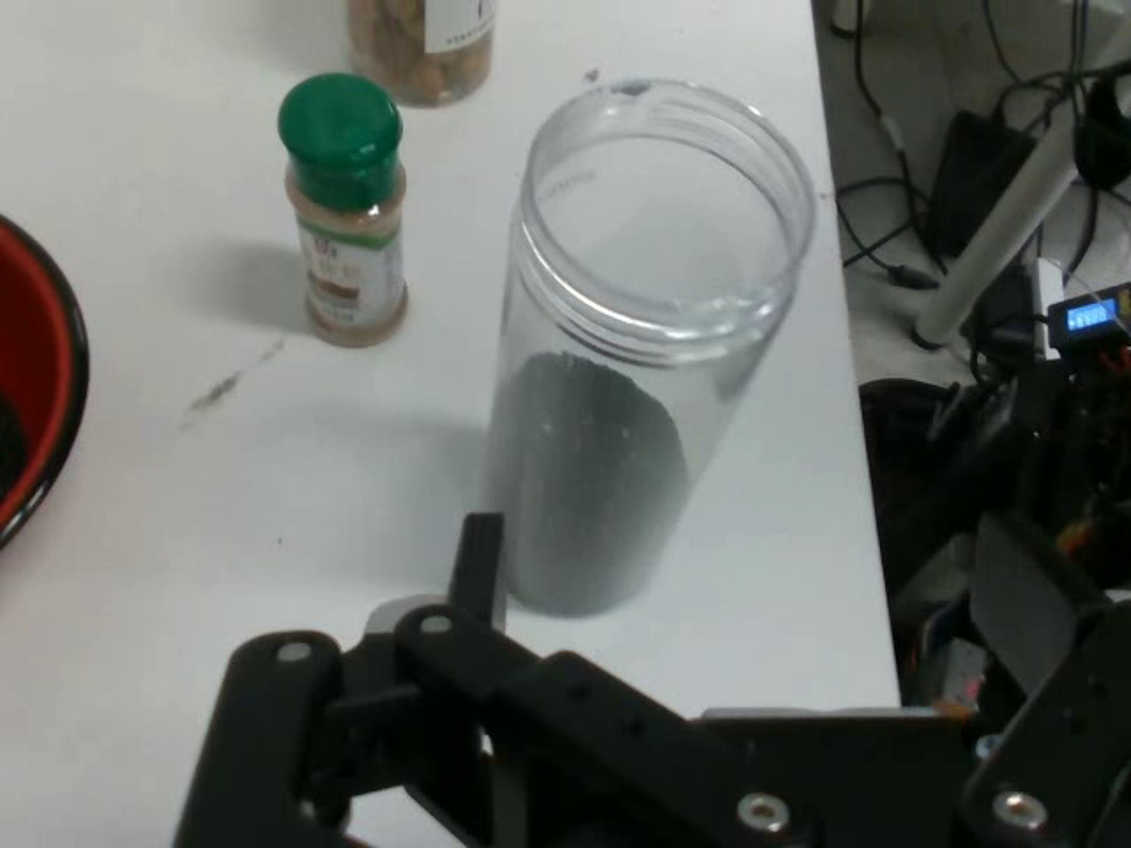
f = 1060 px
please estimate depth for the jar approximately 21.7 cm
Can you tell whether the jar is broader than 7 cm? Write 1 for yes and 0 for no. 0
